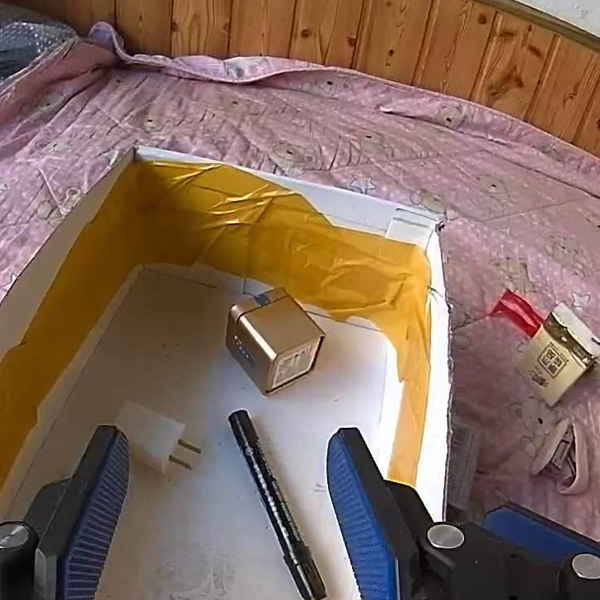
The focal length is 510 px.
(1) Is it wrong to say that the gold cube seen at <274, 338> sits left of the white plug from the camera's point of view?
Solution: Yes
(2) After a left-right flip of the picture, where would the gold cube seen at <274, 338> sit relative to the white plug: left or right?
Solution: Left
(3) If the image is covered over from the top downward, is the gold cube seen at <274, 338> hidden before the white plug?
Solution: Yes
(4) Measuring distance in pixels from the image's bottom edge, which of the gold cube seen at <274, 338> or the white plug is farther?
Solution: The gold cube
